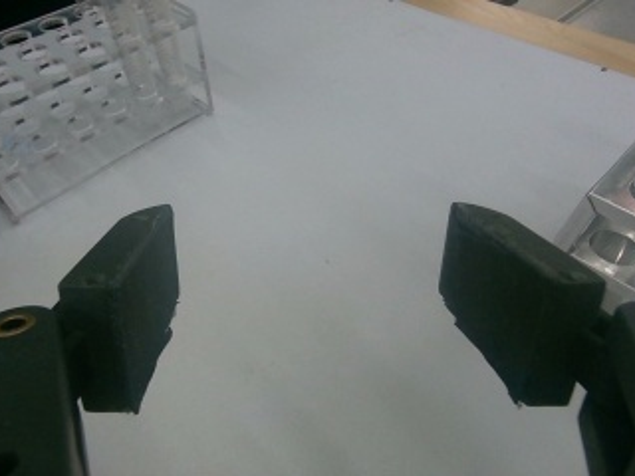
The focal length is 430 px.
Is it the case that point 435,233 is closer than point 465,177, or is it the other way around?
point 435,233

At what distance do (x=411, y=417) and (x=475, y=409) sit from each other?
27 mm

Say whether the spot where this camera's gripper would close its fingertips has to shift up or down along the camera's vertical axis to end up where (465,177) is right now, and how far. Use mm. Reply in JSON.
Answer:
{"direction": "up", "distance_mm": 44}

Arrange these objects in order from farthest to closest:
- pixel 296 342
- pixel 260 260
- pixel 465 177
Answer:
pixel 465 177, pixel 260 260, pixel 296 342

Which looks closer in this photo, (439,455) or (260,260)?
(439,455)

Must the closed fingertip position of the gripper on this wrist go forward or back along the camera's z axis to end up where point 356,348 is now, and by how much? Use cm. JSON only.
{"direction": "forward", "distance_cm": 8.8}

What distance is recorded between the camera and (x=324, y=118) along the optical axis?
0.31 m

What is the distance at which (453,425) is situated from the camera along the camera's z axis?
7.12 inches

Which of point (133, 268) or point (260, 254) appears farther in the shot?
point (260, 254)

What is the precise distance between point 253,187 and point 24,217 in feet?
0.46

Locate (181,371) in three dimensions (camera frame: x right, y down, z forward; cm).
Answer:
(-6.1, 6.0, 19.0)

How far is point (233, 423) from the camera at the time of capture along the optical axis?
17.7 cm

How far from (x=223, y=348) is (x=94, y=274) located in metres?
0.14

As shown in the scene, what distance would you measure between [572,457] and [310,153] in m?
0.21

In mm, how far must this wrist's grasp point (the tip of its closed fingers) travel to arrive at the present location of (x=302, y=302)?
106

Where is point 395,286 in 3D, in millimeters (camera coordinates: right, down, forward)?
(39, 24, 222)

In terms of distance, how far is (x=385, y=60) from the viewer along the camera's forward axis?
0.36 meters

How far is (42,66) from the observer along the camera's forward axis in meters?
0.23

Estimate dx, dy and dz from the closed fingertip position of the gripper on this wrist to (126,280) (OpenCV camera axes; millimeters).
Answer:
(-31, 1, -42)

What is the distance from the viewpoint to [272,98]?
12.77 inches

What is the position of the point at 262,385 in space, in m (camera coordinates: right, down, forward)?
(-0.024, 0.065, 0.188)

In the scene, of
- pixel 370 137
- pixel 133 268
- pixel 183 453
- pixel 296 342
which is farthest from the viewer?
pixel 370 137

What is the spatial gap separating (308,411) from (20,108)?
211 mm

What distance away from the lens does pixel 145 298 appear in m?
0.08

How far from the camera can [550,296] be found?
0.07m

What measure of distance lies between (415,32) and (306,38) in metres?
0.10

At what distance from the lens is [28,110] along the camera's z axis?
218 mm
